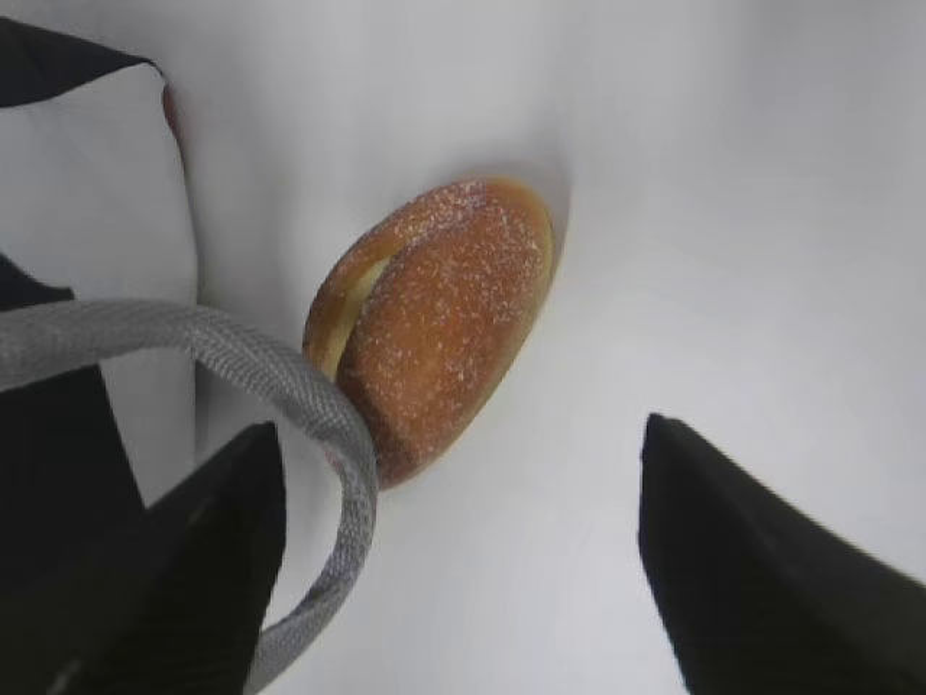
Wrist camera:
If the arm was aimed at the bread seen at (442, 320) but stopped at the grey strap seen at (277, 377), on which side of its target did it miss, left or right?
left
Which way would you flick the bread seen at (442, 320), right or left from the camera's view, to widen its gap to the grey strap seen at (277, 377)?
right
